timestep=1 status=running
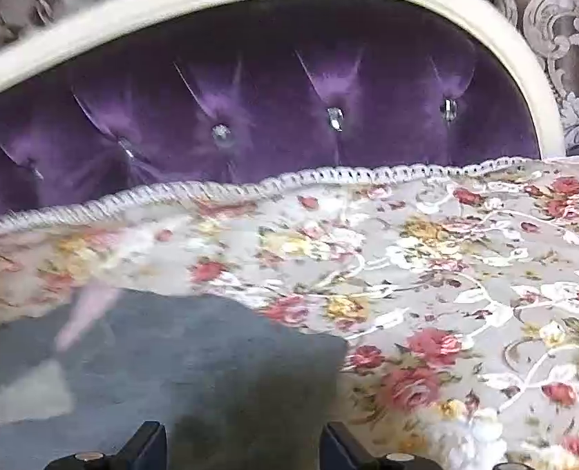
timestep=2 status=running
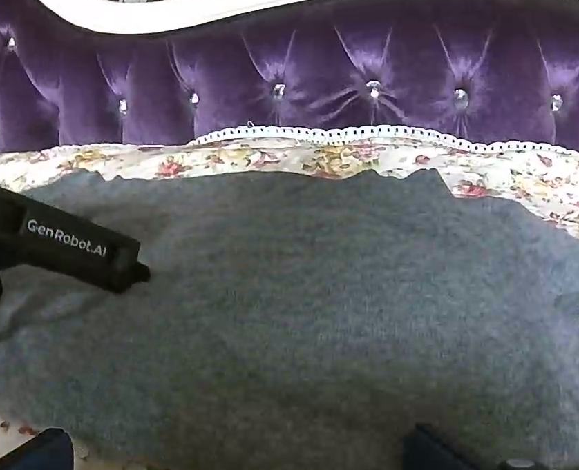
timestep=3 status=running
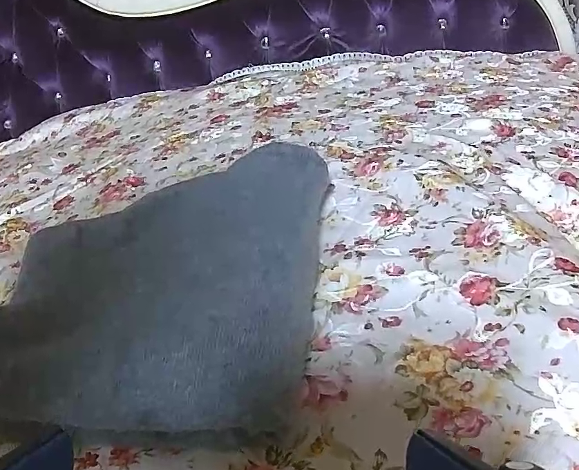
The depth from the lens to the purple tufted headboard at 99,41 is seventy-nine centimetres.
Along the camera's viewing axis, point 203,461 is eighteen centimetres out.
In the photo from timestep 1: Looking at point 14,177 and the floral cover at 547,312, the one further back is point 14,177.
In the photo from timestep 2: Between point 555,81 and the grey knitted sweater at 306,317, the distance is thirty-nine centimetres.
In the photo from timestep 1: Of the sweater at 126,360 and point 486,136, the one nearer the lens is the sweater at 126,360.
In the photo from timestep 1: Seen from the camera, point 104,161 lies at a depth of forty-three centimetres.
